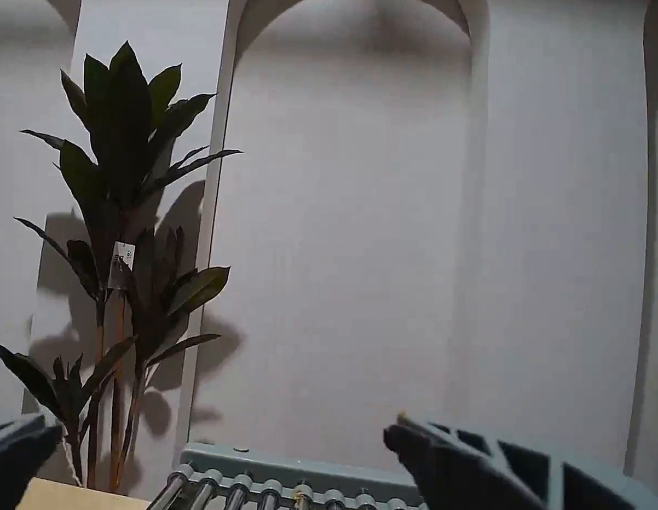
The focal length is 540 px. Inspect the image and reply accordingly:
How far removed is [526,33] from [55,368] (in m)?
1.700

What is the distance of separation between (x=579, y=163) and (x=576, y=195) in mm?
95

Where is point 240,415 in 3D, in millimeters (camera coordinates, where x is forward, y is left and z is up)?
(1682, 274, -519)

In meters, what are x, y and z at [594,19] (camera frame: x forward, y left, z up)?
(1.663, -0.834, 0.724)

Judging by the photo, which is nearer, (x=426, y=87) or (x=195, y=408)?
(x=195, y=408)

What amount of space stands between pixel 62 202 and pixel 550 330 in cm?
150.0

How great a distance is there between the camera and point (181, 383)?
1506mm

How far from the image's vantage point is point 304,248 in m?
1.744

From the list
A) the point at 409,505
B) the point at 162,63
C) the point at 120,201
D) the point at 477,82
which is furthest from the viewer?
the point at 477,82

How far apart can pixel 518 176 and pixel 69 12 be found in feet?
5.338

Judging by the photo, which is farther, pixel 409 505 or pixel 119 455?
pixel 119 455

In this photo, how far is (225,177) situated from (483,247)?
0.836 m

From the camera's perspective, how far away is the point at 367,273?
5.713ft

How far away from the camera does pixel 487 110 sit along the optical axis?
5.331 feet

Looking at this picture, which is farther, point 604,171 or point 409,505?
point 604,171

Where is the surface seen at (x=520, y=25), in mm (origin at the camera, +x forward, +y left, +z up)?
(1650, -590, 695)

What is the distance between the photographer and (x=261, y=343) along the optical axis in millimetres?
1709

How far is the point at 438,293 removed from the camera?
1.740 meters

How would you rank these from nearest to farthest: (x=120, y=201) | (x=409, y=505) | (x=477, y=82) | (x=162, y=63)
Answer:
(x=409, y=505) → (x=120, y=201) → (x=162, y=63) → (x=477, y=82)

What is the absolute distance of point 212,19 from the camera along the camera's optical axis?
1.610 m

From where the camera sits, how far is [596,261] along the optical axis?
5.203 feet

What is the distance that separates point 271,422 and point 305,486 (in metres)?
1.463

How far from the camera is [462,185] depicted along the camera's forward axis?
5.834 ft
